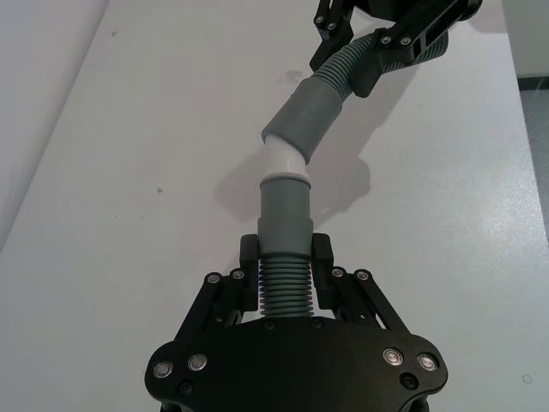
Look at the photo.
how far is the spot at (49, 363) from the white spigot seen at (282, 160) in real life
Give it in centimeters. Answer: ~21.6 cm.
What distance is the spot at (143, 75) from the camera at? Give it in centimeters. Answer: ~38.6 cm.
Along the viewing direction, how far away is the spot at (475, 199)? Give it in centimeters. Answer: ~26.7 cm.
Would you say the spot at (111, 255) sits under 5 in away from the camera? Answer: Nope.
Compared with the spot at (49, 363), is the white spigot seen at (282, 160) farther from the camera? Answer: Nope.
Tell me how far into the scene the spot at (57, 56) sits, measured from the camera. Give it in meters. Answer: ~0.411 m.
